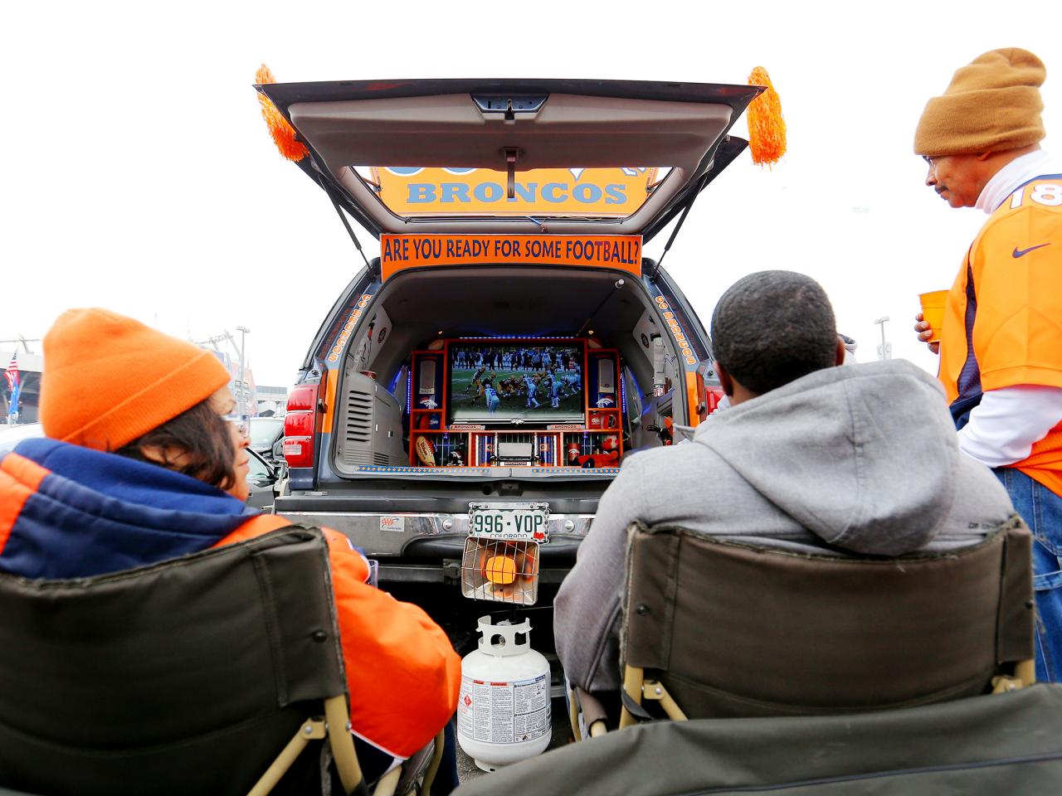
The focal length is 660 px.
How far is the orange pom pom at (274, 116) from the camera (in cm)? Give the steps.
Edges: (256, 69), (298, 162)
Actual size ≈ 40.7 cm
Size in the image = sqrt((298 - 256)^2 + (162 - 69)^2) = 102 px
Distance = focal length * actual size / size in the image = 660 * 40.7 / 102 = 263.4 cm
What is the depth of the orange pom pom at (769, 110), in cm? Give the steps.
Edges: (761, 66), (768, 166)
Actual size ≈ 37.8 cm
Size in the image = sqrt((768 - 761)^2 + (166 - 66)^2) = 100 px
Distance = focal length * actual size / size in the image = 660 * 37.8 / 100 = 249.5 cm
